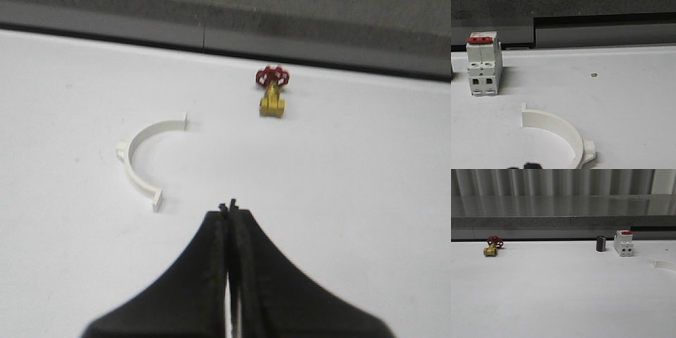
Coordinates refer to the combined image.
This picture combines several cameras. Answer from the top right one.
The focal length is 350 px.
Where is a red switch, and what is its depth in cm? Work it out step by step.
Position in the image: (484, 66)
Endpoints: (483, 32), (486, 96)
Span in the image = sqrt((486 - 483)^2 + (96 - 32)^2) = 64 px
Actual span: about 8.3 cm
Distance from the camera = focal length * actual span / span in the image = 350 * 8.3 / 64 = 45.4 cm
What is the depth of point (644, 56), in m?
0.521
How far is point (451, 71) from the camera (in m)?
0.498
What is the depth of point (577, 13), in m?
0.515
